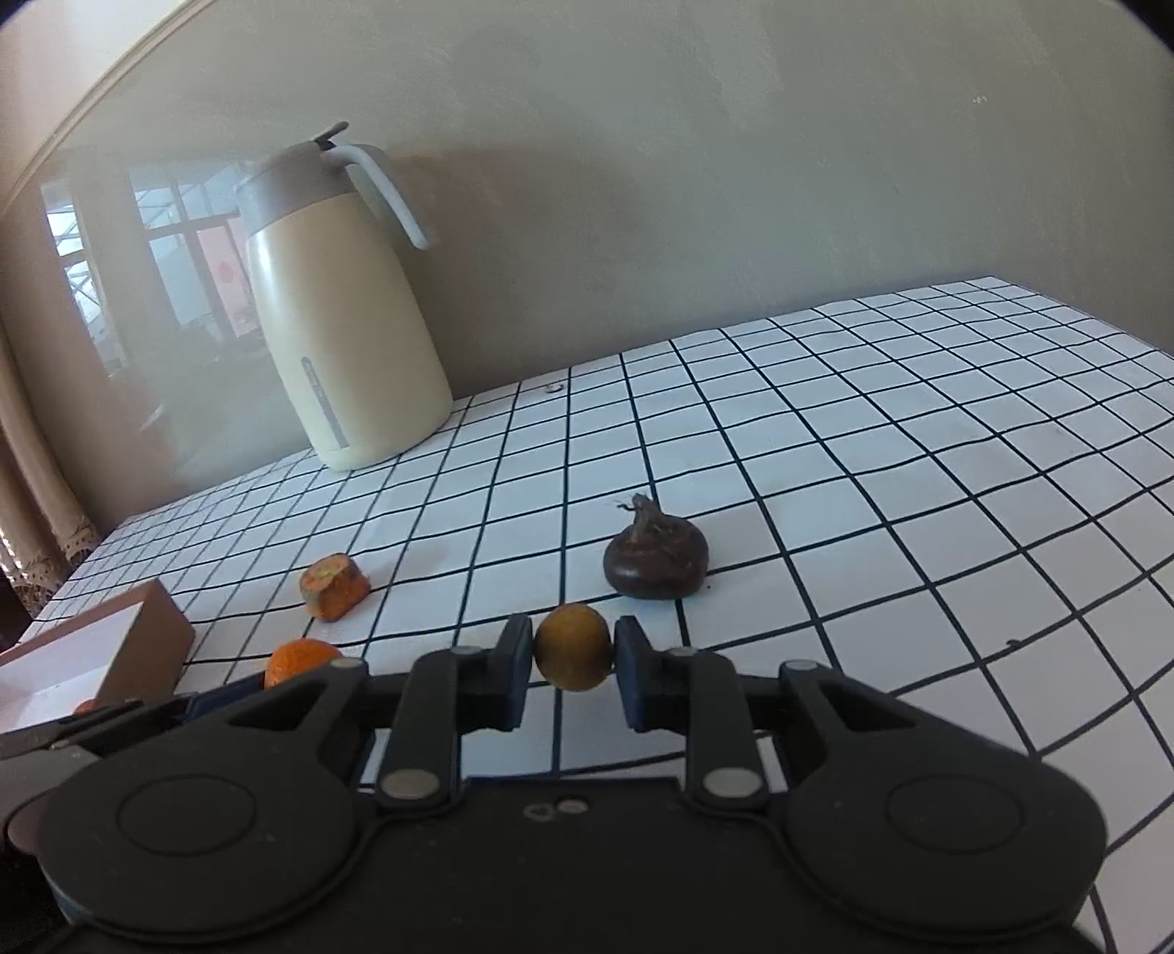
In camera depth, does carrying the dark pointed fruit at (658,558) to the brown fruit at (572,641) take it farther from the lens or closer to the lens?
closer
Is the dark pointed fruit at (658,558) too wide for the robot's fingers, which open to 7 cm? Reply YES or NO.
NO
